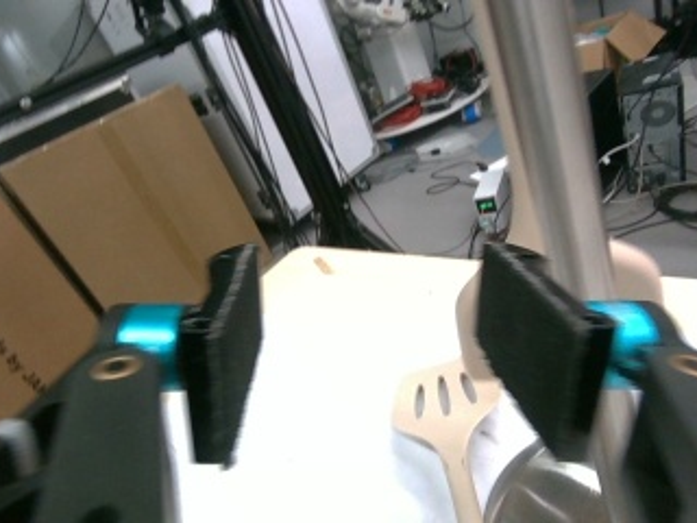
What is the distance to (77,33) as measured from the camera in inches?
91.06

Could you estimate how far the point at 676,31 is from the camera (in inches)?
91.56

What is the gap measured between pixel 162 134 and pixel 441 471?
184.6cm

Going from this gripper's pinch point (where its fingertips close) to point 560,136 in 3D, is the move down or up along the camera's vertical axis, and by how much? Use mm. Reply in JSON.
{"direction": "up", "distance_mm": 34}

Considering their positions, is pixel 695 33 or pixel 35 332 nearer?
pixel 35 332

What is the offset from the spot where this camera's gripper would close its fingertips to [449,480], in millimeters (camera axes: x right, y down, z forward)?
(58, 123, 174)

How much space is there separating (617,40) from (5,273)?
2.65m

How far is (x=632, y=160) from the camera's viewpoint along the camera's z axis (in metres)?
1.52

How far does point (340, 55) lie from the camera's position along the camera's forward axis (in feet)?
7.88

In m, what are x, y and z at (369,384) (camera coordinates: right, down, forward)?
(0.017, 0.104, 0.402)

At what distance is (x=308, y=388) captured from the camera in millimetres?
427

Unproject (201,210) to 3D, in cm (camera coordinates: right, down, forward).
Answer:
(-62.5, -21.8, 197.7)

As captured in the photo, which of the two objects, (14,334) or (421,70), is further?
(421,70)

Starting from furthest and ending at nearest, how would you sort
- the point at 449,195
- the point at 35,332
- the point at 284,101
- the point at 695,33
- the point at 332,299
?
the point at 695,33
the point at 449,195
the point at 35,332
the point at 284,101
the point at 332,299

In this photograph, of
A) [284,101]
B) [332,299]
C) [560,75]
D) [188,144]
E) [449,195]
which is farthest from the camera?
[449,195]

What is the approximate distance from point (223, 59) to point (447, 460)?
54.33 inches

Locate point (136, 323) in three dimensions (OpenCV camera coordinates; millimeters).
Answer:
(-35, 10, 76)

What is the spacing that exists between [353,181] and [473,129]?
76.0 centimetres

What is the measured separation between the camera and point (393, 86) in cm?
291.6

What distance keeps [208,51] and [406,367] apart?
1.22 m

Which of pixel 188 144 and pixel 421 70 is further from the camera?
pixel 421 70

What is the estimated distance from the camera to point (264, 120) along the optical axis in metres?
1.52

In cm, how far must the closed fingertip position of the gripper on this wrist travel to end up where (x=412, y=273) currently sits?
43.3

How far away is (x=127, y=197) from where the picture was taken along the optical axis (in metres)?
1.76

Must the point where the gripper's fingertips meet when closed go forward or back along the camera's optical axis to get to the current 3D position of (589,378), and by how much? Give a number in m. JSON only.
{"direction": "back", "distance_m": 0.040}

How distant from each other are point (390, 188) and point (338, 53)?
733 mm

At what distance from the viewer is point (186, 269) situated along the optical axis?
196.3 centimetres
